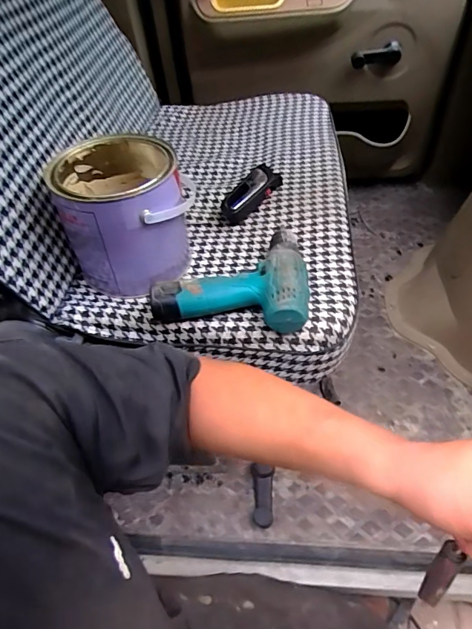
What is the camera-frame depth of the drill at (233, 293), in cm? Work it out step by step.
Edge pixels: (154, 318), (301, 252)
Actual span across the line of sight: about 21.2 cm
Span in the image = sqrt((301 - 154)^2 + (318 - 252)^2) = 161 px
Focal length: about 440 px
Distance = focal length * actual span / span in the image = 440 * 21.2 / 161 = 57.9 cm
